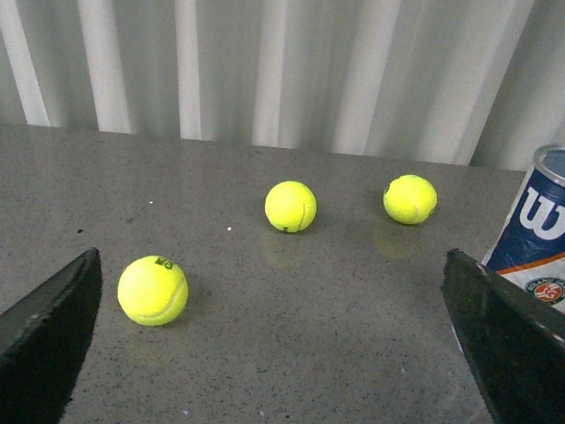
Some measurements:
Work out how far left or right the can at (537, 225) is from the claw.
a. right 21.9 cm b. left 21.9 cm
a
Along the approach direction, how far must the gripper still advance to reach the can at (537, 225)?
a. 17.1 cm b. 9.5 cm
a
